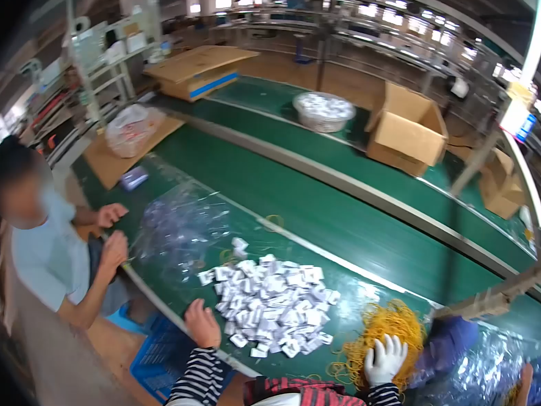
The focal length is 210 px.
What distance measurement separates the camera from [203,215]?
657 millimetres

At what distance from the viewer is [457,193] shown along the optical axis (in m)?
0.68

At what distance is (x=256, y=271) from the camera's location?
538mm

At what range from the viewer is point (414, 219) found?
1.970 ft

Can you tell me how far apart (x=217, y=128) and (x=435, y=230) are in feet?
3.23

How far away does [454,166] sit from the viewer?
793mm

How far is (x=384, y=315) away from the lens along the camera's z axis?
0.46 metres

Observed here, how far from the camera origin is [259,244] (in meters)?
0.62

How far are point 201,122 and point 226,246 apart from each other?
635mm

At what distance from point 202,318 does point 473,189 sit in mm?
1408

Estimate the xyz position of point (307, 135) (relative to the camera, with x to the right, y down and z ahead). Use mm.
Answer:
(188, -349, 1040)

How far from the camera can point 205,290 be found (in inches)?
21.08

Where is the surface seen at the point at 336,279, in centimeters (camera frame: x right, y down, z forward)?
(18.0, 21.5, 54.2)

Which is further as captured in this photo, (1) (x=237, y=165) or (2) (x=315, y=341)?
(1) (x=237, y=165)

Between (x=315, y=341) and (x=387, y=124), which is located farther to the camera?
(x=387, y=124)

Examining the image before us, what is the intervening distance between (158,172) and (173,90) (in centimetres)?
64.3

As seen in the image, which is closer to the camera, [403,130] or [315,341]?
[315,341]

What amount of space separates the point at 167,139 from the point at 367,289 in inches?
43.14

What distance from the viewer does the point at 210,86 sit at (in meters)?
1.18

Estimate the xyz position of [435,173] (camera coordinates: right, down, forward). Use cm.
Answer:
(80.1, -14.6, 80.1)

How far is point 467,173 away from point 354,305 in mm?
723
